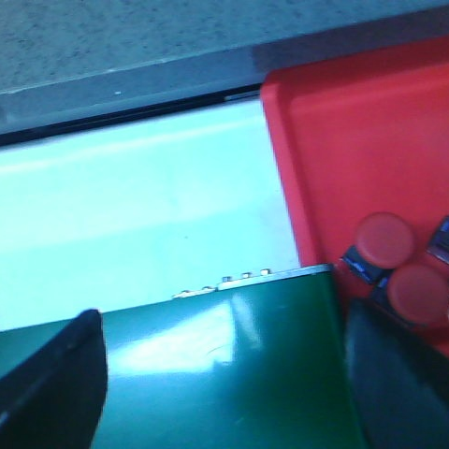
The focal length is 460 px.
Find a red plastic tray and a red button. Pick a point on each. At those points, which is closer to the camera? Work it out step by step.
Red plastic tray: pixel (406, 130), depth: about 39.2 cm
Red button: pixel (383, 236), depth: about 29.9 cm
Compare the depths: 29.9 < 39.2
Closer: red button
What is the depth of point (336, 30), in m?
0.325
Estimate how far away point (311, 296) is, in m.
0.303
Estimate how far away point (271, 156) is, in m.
0.405
